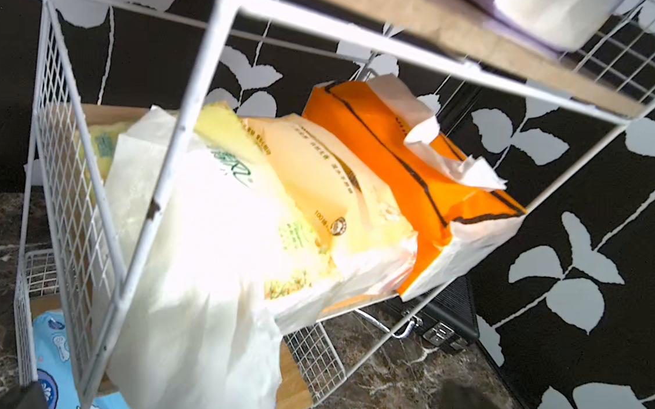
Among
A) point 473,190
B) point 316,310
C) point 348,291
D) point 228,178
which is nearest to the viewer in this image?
point 228,178

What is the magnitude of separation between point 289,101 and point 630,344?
0.617 meters

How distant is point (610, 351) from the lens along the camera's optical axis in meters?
0.713

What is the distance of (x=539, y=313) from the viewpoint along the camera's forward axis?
78.2 cm

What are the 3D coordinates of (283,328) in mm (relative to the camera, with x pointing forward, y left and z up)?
(184, 22, -54)

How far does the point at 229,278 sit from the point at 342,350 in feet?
1.527

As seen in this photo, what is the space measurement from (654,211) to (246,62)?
2.053ft

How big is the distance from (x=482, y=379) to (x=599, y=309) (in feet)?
0.681

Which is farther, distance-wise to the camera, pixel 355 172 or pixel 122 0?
pixel 122 0

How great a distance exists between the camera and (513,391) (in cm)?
75.3

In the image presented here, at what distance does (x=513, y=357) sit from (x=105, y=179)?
827 millimetres

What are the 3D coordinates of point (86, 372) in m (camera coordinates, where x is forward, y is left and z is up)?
(0.144, 0.097, -0.064)

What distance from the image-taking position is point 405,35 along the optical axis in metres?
0.114

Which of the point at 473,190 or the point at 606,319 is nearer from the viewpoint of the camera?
the point at 473,190

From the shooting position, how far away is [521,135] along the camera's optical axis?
799 millimetres

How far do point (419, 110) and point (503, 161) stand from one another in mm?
591

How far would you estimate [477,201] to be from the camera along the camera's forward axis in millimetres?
284

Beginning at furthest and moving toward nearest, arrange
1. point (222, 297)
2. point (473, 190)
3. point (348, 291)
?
point (473, 190) → point (348, 291) → point (222, 297)

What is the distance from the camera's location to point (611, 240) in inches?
27.90

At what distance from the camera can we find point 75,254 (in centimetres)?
17.0

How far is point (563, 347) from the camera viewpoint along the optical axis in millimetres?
756

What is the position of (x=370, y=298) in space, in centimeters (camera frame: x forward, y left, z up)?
(27.6, -2.5, -5.8)

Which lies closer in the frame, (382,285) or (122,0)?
(382,285)
